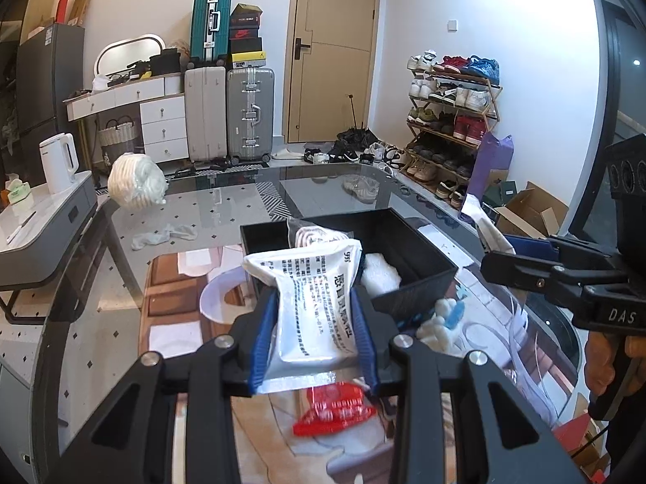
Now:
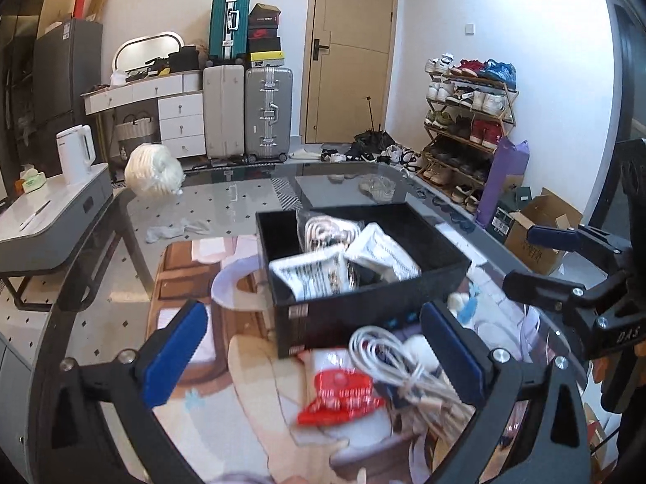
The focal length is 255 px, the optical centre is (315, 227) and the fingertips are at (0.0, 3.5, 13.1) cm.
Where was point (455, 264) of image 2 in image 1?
[442, 272]
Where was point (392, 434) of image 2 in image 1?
[385, 440]
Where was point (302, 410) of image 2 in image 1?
[296, 422]
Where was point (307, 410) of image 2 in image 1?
[302, 422]
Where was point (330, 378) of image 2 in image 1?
[322, 390]
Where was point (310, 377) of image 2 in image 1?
[302, 390]
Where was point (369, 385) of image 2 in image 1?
[360, 395]
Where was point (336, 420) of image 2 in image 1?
[330, 429]
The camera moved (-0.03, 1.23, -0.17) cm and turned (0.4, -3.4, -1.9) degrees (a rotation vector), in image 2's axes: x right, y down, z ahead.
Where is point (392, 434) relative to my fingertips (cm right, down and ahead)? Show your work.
In image 1: (385, 440)
Lens distortion: too large to triangulate
Estimated depth ≈ 13.5 cm
Right of the camera ≈ 5.7 cm
Down from the camera ≈ 15.3 cm
From the fingertips = (right, down, depth) - fingertips = (5.7, 15.3, 13.5) - (0.0, 3.5, 13.1) = (5.7, 11.8, 0.4) cm
Between the fingers? no
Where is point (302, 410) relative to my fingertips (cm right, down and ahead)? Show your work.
In image 1: (296, 422)
Lens distortion: too large to triangulate
Estimated depth ≈ 14.1 cm
Right of the camera ≈ -0.9 cm
Down from the camera ≈ 12.5 cm
From the fingertips = (right, down, depth) - fingertips = (-0.9, 12.5, 14.1) - (0.0, 3.5, 13.1) = (-0.9, 9.0, 1.0) cm
Between the fingers? no
